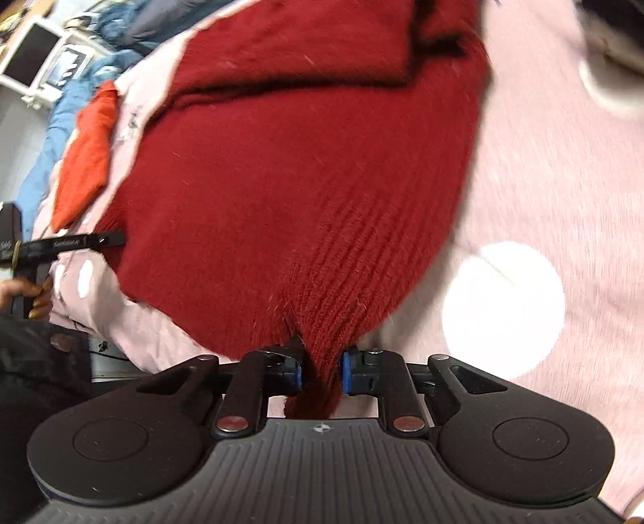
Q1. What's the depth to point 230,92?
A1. 30.1 centimeters

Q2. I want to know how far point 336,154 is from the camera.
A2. 20.5 centimeters

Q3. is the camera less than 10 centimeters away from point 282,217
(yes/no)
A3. no

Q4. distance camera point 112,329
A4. 35.2 centimeters

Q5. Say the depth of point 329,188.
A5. 19.7 centimeters

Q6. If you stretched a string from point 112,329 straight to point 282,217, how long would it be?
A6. 33.0 centimeters

